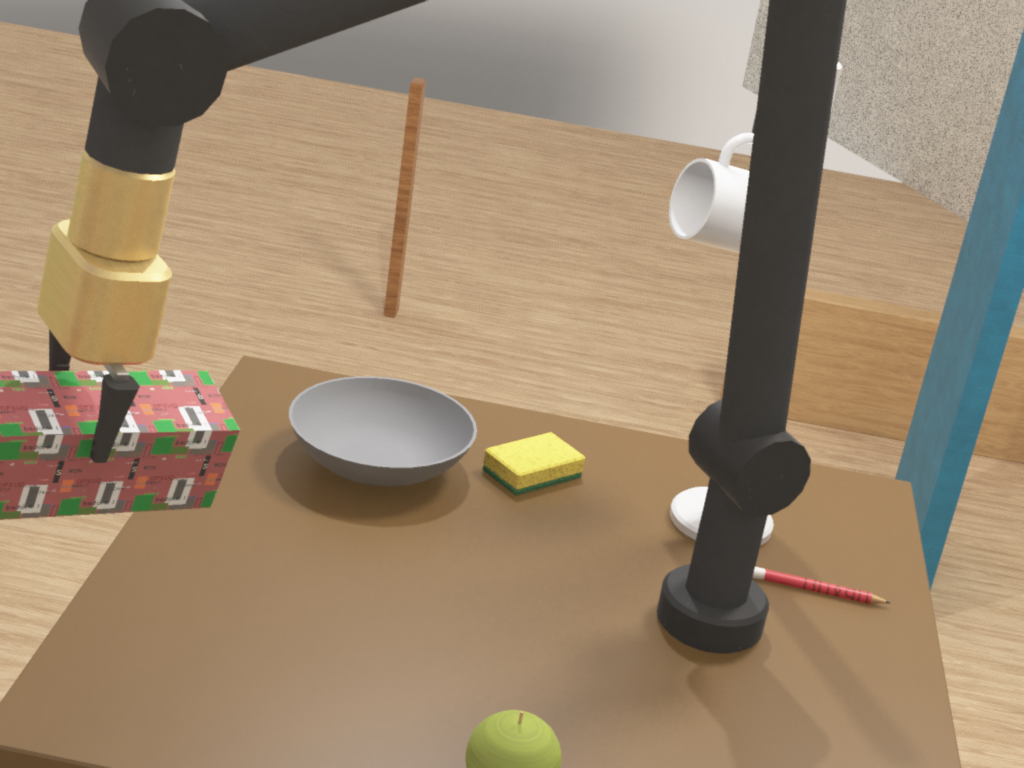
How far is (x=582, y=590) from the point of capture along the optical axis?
142.5 cm

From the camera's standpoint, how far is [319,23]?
0.972 meters

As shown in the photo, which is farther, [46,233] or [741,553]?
[46,233]

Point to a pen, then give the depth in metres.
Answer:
(817, 586), 1.471 metres

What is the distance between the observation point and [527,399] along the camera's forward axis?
383.3cm

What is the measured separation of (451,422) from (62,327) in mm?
647

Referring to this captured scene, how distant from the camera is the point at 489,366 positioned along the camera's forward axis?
396.4 cm

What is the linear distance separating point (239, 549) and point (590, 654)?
1.057 ft

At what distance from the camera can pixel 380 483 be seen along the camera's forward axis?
1.500m

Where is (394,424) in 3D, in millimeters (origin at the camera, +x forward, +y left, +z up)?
(1624, 119, -41)

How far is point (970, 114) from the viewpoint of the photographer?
5.454 metres

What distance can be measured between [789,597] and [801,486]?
183 millimetres

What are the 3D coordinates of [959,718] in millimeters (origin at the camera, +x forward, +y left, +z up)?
(2931, -818, -611)

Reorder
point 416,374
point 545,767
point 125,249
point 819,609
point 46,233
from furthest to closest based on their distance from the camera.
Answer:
point 46,233, point 416,374, point 819,609, point 545,767, point 125,249

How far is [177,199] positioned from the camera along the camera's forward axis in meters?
4.661

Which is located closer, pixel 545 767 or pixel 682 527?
pixel 545 767

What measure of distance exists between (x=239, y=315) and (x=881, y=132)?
2.861m

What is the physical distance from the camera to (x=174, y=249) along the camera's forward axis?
4335 mm
